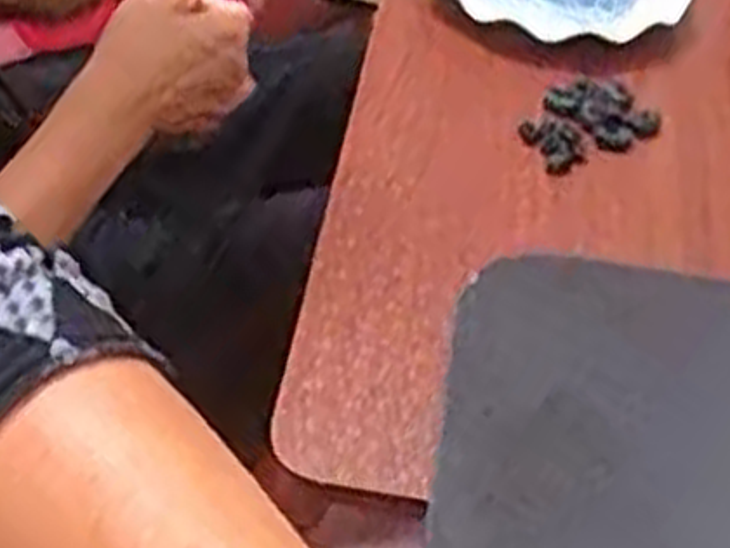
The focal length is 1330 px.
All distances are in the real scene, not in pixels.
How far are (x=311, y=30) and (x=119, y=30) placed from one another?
712 mm

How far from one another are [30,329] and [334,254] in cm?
43.7

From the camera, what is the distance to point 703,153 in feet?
2.750

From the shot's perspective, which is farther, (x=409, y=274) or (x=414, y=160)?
(x=414, y=160)

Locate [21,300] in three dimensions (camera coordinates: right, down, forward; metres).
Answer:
(-0.077, 0.006, 0.294)

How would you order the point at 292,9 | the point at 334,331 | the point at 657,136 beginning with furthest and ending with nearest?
the point at 292,9, the point at 657,136, the point at 334,331

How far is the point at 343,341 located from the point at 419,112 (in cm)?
20.7

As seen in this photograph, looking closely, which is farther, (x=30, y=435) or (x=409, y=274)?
(x=409, y=274)

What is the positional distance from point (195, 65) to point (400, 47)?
0.571 ft

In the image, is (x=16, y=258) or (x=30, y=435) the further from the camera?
(x=16, y=258)

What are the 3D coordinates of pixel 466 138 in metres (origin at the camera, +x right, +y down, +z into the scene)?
(0.062, -0.083, 0.817)

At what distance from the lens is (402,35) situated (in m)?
0.887

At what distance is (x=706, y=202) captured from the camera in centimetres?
79.7

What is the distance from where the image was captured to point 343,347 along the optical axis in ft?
2.213

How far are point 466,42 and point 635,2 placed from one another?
0.418 feet

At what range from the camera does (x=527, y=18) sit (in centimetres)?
90.2

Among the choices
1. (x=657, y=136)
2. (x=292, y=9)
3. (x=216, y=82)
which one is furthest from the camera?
(x=292, y=9)

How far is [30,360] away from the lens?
284mm

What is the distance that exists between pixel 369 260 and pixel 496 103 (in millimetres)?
168

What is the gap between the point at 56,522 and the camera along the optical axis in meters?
0.257

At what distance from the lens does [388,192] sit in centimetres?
78.3

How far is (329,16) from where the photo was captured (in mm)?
1428

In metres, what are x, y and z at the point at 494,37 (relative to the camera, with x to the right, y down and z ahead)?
(0.084, -0.153, 0.870)
